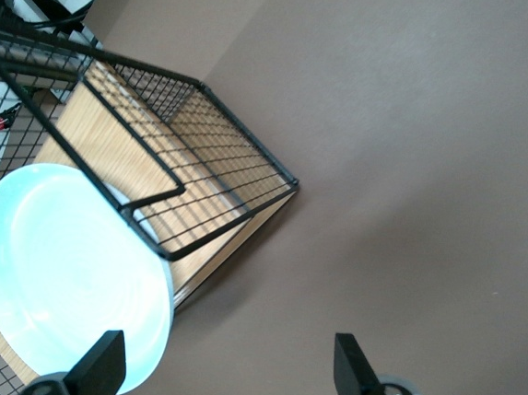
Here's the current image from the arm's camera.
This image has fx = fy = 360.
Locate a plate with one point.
[62, 274]

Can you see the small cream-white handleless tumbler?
No

